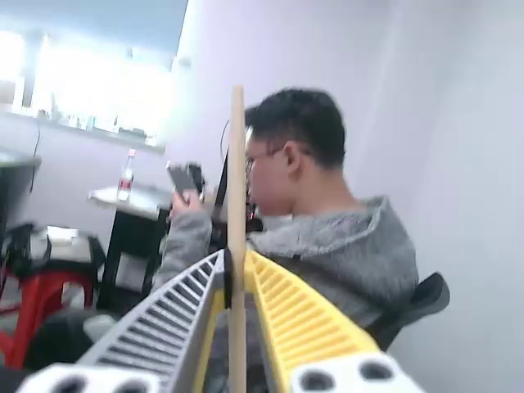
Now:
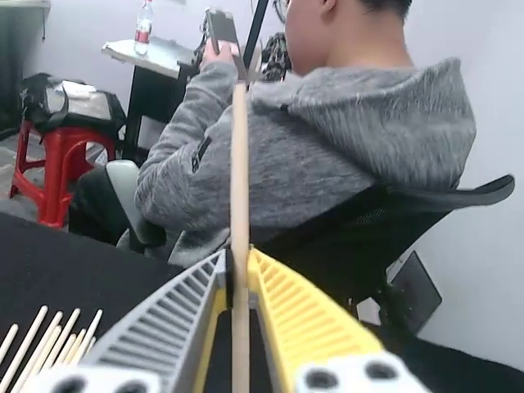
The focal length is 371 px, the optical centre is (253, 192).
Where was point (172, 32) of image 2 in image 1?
[152, 178]
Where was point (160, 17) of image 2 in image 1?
[141, 166]
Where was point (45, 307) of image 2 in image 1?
out of view
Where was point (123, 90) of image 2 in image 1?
[104, 233]
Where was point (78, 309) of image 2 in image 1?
out of view
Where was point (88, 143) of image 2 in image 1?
[65, 286]
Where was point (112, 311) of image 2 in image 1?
out of view
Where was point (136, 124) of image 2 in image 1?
[114, 263]
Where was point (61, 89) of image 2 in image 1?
[45, 237]
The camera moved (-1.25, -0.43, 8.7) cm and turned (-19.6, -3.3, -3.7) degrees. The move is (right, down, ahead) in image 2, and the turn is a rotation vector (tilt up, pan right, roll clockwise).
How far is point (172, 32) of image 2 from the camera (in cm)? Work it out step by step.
In image 1: (152, 178)
Lens distortion: small
Corrected for the turn = (152, 178) rotated by (19.6, 3.3, 3.7) degrees = (173, 39)
Shift in y = 39 − 32 = 7 px, too small to triangulate
Depth ≈ 178.7 cm
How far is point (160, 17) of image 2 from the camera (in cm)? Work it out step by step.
In image 1: (141, 166)
Lens distortion: small
Corrected for the turn = (141, 166) rotated by (19.6, 3.3, 3.7) degrees = (161, 24)
Shift in y = 24 − 17 = 7 px, too small to triangulate
Depth ≈ 176.5 cm
